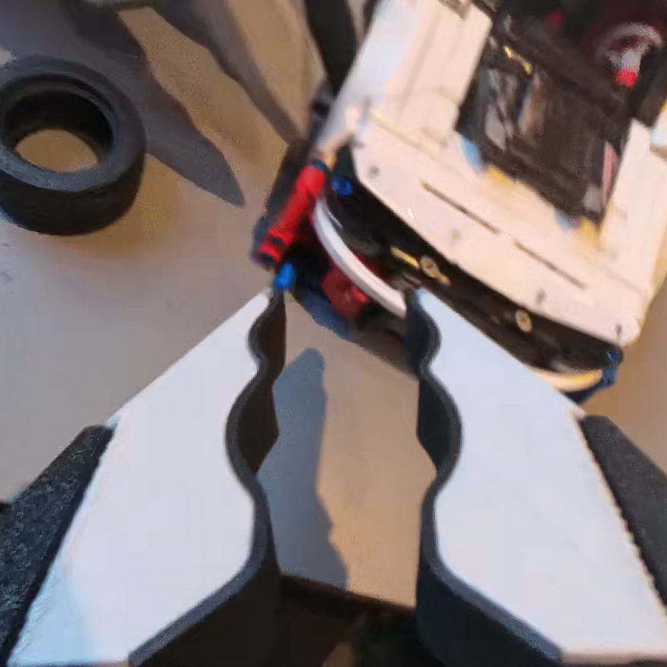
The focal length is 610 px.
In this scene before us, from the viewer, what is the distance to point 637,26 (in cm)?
20.8

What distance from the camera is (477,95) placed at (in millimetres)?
185

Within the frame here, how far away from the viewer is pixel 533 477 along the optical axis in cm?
8.3

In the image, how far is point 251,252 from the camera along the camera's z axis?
199 millimetres

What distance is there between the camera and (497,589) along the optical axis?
0.068 m

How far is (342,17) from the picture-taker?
17.7 cm

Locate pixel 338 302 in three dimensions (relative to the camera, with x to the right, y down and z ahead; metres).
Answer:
(0.002, -0.009, 0.191)

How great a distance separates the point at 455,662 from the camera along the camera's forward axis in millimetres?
72

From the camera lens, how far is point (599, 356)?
18.1 cm

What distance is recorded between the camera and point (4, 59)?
19.1 centimetres
